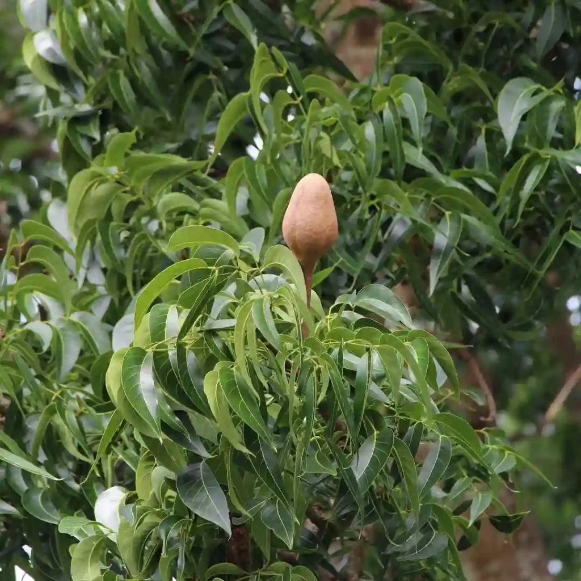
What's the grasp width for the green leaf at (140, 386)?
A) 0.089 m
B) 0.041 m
B
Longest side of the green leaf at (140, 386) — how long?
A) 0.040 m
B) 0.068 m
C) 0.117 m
C
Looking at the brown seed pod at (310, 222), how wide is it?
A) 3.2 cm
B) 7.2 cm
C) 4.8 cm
B
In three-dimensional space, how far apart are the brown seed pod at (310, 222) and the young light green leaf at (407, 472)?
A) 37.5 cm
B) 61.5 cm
A
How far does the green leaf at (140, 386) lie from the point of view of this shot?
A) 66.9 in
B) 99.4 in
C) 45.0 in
A
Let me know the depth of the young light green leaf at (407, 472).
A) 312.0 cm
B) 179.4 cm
B
